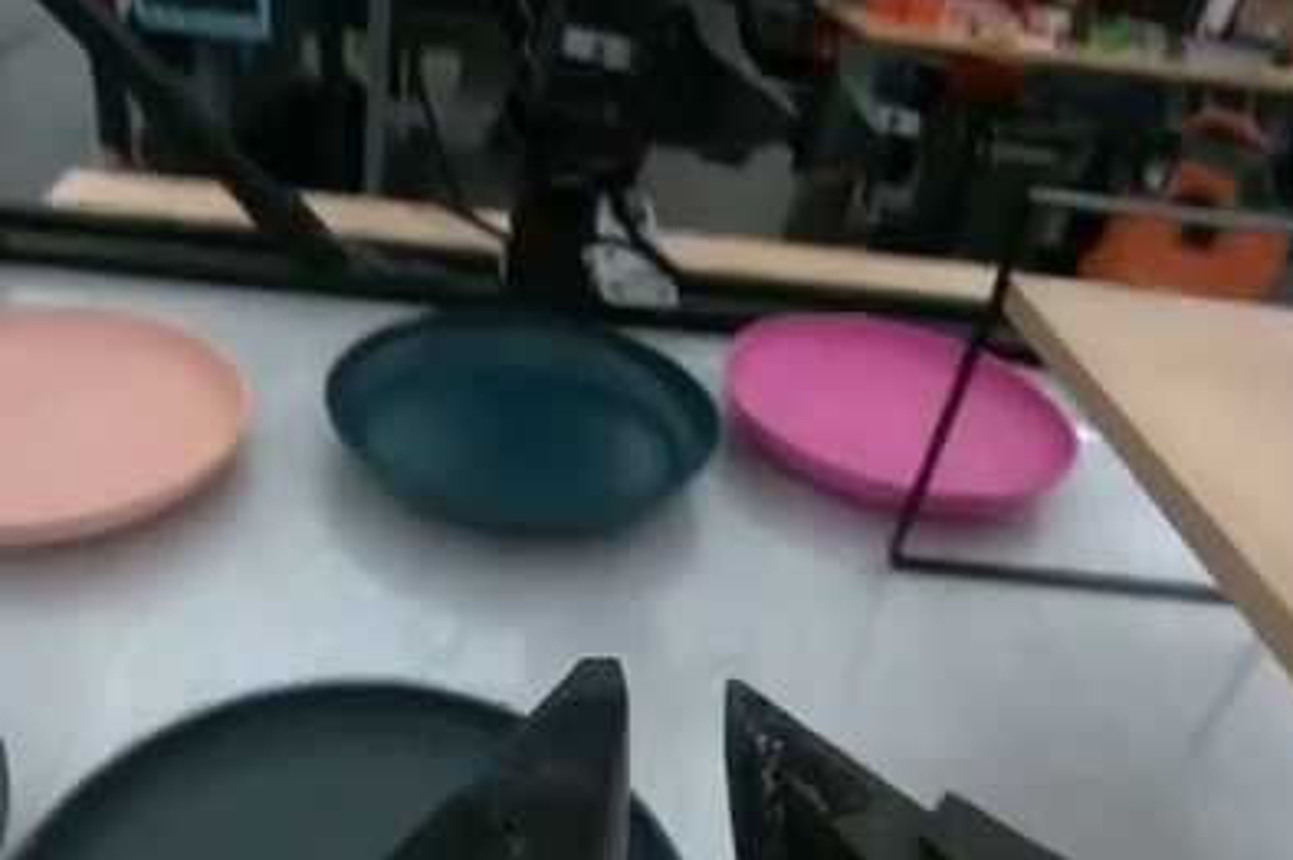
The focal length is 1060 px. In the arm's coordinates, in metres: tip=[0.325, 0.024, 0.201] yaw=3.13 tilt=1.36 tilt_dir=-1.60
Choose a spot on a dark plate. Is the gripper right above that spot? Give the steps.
Dark plate: pixel (247, 809)
Where the gripper would land: below the image
Error right in the image ≈ -0.091 m
Error up in the image ≈ 0.147 m
Image right, in the arm's axes = (cos(yaw), sin(yaw)) = (cos(3.13), sin(3.13)) = (-1.000, 0.012)
Image up, in the arm's axes = (-sin(yaw), cos(yaw)) = (-0.012, -1.000)
Move = error right × image right + error up × image up = -0.091 × (-1.000, 0.012) + 0.147 × (-0.012, -1.000) = (0.089, -0.148) m
Target = tip + move = (0.325, 0.024) + (0.089, -0.148) = (0.414, -0.124) m
Length of the move = √(0.089² + (-0.148)²) = 0.173 m
Lined up (within 0.02 m)? 0.173 ≥ 0.02, so no
